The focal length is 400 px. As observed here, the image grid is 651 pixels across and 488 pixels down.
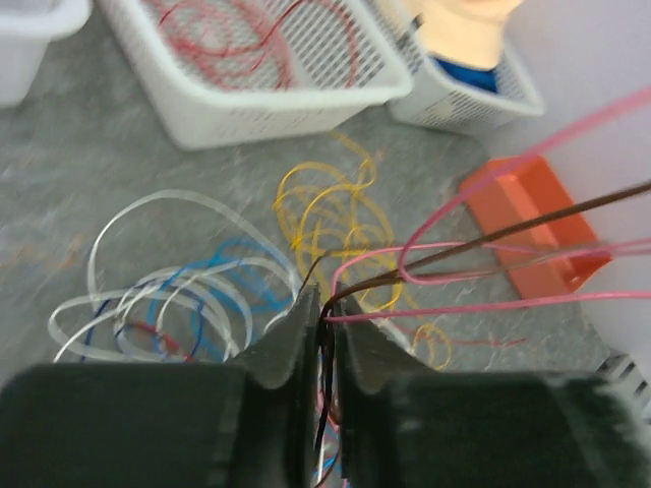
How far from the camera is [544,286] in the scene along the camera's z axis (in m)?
0.497

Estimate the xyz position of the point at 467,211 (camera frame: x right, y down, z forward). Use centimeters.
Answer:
(18.9, -4.7, 55.3)

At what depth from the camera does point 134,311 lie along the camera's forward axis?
27.3cm

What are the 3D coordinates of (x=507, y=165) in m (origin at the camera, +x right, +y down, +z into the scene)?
(0.263, -0.120, 0.594)

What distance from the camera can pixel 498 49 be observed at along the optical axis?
1.925 feet

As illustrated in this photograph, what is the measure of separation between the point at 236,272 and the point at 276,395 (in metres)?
0.282

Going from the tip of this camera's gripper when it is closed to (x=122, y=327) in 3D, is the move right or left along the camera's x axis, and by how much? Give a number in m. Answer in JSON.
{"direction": "left", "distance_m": 0.138}

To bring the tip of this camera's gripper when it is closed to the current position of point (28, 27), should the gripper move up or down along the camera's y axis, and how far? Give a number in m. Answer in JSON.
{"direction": "up", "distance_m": 0.133}

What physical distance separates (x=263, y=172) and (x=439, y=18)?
0.338 meters

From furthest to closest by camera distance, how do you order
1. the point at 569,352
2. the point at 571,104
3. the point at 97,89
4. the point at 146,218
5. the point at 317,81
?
the point at 571,104, the point at 569,352, the point at 317,81, the point at 97,89, the point at 146,218

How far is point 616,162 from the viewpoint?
0.575 meters

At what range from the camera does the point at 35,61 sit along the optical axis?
250 mm

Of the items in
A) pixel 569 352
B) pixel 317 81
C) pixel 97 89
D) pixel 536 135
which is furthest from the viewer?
pixel 536 135

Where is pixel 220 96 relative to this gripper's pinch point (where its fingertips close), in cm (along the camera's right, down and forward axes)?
(-7.2, -11.7, 11.2)

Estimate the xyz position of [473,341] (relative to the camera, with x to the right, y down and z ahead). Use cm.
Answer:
(15.7, 10.6, 43.9)

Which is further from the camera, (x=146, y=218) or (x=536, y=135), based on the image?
(x=536, y=135)

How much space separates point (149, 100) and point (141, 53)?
5.0 centimetres

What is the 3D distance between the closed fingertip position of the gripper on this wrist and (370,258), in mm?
267

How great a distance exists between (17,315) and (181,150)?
0.180 meters

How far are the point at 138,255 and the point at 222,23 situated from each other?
30.5 cm

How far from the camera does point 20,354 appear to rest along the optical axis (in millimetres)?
230

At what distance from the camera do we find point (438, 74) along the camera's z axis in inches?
18.13

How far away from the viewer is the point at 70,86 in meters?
0.324

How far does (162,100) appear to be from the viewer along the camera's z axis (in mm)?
325

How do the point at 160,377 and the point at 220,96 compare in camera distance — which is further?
the point at 220,96

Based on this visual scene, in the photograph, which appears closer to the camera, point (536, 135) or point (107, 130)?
point (107, 130)

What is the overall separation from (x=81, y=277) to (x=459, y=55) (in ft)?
1.713
